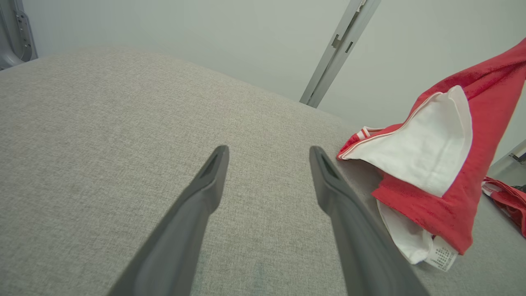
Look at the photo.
- Picture-wise, does getting the label at (441, 258) to the red cloth at (397, 194) require moving it down or up?
= up
- Is the label at (441, 258) wider than a width of 10 mm?
= yes
- what sideways direction should the red cloth at (397, 194) move in to be centred in the image horizontally?
= left
